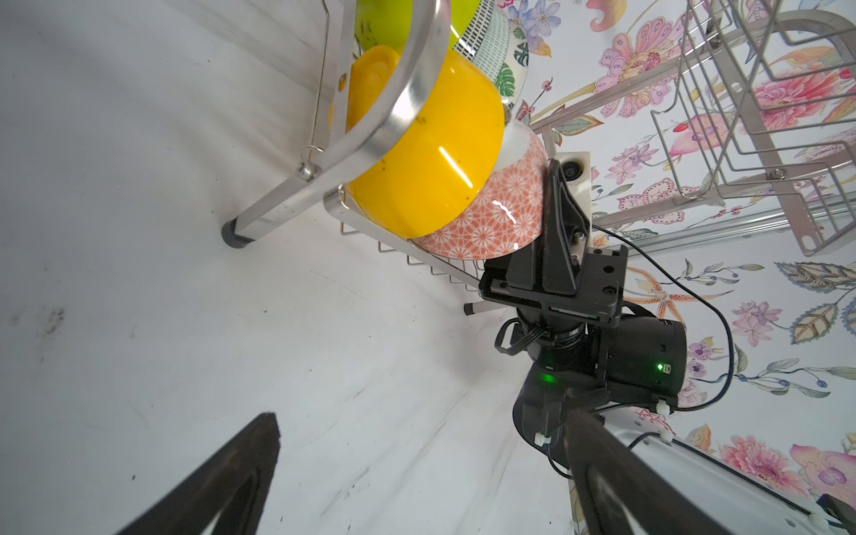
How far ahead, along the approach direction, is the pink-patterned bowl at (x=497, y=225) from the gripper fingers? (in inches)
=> approx. 4.2 inches
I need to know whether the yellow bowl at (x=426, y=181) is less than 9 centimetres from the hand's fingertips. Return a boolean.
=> false
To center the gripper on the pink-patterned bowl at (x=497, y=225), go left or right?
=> right
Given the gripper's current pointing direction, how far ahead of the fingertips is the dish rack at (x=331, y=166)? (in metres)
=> approx. 0.070 metres
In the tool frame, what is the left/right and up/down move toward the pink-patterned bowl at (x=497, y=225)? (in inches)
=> right 1.8 inches and up 1.0 inches
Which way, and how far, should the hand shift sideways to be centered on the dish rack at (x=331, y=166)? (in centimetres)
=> left 3.8 centimetres
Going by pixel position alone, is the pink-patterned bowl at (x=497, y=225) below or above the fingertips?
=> above
